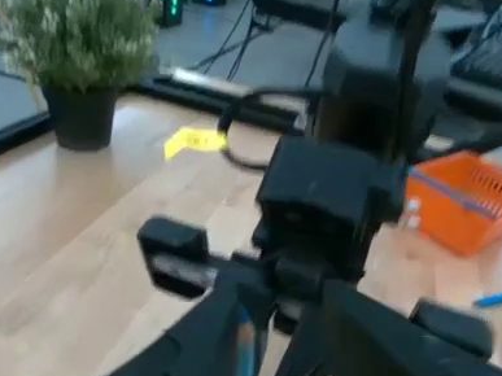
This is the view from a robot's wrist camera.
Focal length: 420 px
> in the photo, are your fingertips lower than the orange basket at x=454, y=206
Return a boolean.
True.
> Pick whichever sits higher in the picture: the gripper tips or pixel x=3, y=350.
The gripper tips.
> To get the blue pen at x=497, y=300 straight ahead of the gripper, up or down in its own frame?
Down.
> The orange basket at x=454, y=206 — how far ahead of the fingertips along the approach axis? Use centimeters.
32.9 centimeters.
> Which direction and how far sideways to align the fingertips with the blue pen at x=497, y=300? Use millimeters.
Right by 229 millimeters.
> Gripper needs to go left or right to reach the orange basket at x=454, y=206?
Right.
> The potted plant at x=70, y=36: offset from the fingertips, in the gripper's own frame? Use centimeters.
Left by 17.6 centimeters, up by 9.1 centimeters, forward by 33.2 centimeters.
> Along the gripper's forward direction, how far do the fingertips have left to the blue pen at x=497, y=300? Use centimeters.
25.5 centimeters.
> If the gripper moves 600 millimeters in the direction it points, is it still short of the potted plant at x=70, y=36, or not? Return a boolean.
False
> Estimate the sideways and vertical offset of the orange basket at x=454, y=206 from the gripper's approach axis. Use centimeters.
Right by 21.0 centimeters, down by 7.5 centimeters.
